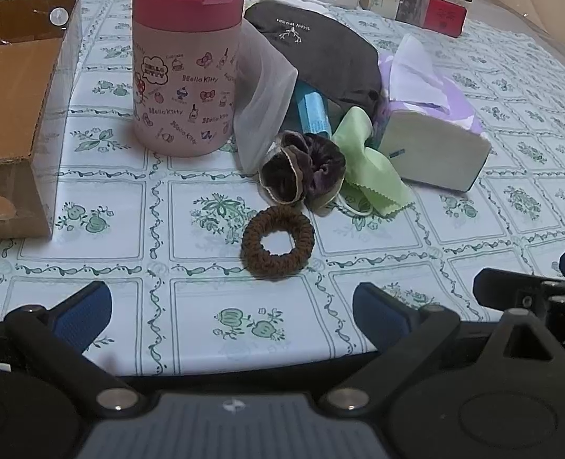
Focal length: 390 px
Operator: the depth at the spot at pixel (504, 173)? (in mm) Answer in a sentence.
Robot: In this image, the depth of the spot at pixel (504, 173) is roughly 382 millimetres.
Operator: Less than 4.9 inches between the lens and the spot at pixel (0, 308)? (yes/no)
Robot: no
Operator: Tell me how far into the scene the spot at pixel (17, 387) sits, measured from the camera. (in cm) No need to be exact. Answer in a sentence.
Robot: The distance from the camera to the spot at pixel (17, 387) is 5 centimetres.
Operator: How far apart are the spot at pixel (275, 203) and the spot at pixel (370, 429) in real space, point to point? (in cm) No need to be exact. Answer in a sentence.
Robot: Going straight from the spot at pixel (275, 203) to the spot at pixel (370, 429) covers 24 centimetres.
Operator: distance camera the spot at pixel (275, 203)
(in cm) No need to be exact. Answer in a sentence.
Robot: Relative to the camera, the spot at pixel (275, 203) sits at a depth of 29 centimetres.
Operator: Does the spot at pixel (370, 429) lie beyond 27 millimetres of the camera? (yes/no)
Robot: yes
